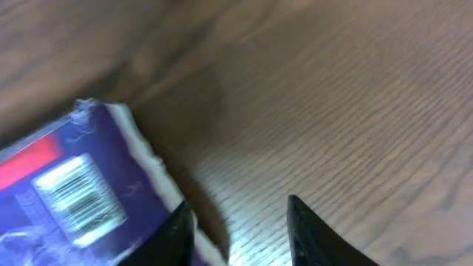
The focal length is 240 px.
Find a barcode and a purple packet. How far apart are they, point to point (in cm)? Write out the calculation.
Barcode: pixel (76, 193), depth ≈ 9.5 cm
Purple packet: pixel (91, 195), depth ≈ 9.6 cm
Offset across the image ≈ 0.6 cm
Depth offset = 9.6 - 9.5 = 0.1 cm
Straight-line distance = sqrt(offset across the image^2 + depth offset^2) = sqrt(0.6^2 + 0.1^2) = 0.6 cm
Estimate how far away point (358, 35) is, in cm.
16.7
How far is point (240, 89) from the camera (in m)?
0.157
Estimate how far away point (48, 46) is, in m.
0.142
